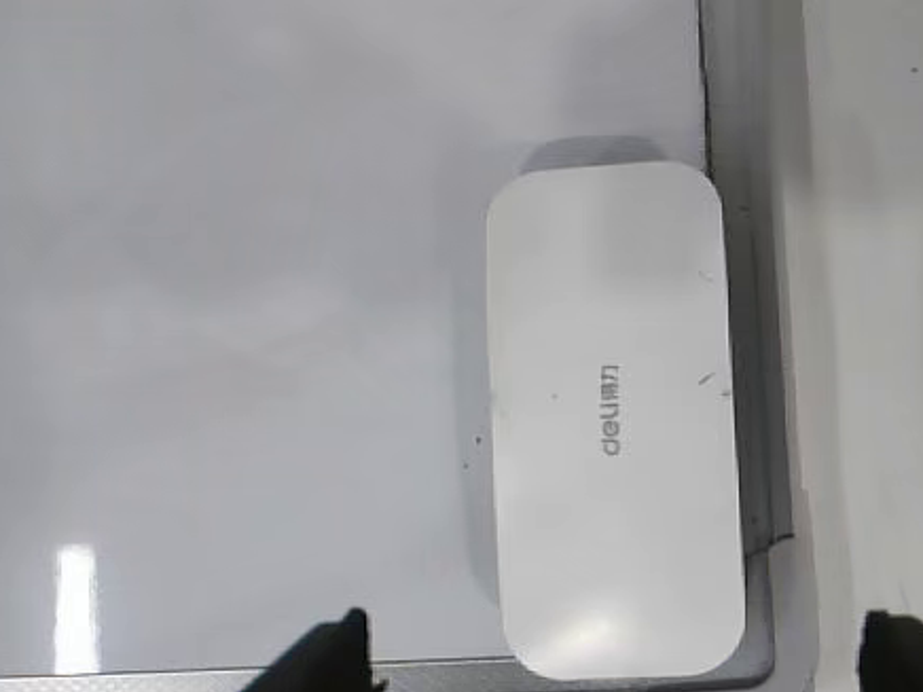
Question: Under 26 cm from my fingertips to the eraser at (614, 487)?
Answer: yes

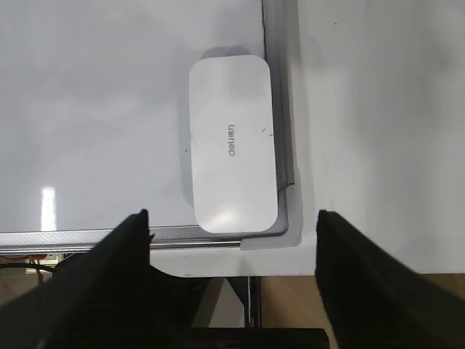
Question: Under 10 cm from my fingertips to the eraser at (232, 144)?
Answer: no

